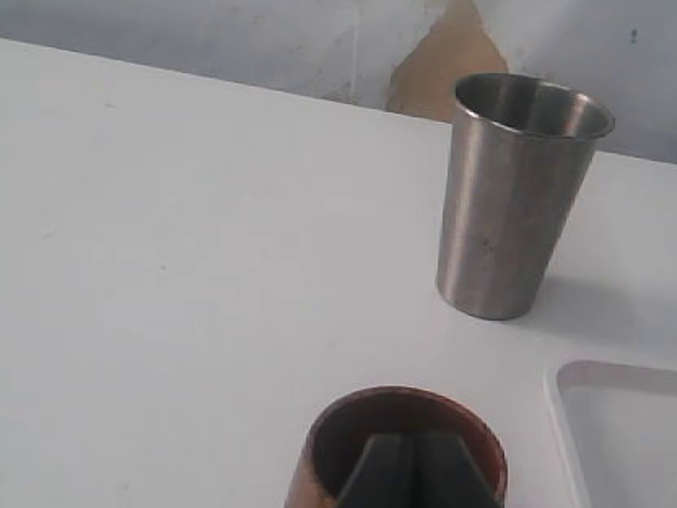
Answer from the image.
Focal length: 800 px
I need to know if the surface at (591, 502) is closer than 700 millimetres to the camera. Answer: Yep.
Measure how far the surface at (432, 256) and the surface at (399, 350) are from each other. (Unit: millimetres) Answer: approx 110 millimetres
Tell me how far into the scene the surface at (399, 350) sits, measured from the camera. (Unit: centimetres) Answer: Somewhere near 43.4 centimetres.
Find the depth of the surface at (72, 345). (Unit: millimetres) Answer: Depth: 409 millimetres.
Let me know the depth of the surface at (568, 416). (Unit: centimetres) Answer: Around 39.9 centimetres.
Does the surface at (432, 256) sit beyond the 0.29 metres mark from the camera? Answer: Yep.
